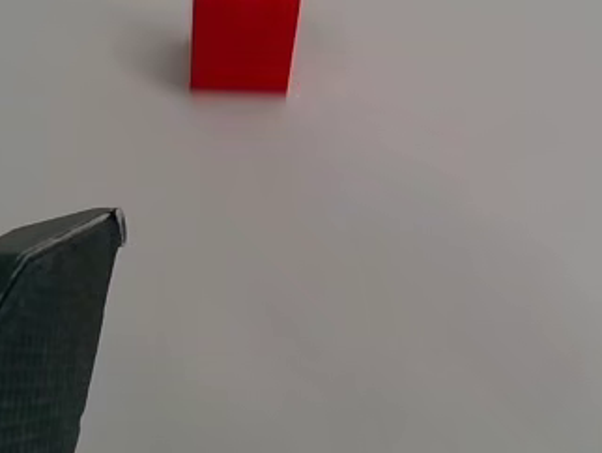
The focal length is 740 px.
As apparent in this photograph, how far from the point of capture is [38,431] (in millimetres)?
76

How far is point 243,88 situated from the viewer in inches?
9.68

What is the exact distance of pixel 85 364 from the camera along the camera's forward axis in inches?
3.54

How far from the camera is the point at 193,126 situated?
236mm

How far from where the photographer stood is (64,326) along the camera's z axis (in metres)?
0.083

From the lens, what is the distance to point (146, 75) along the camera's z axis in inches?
9.90
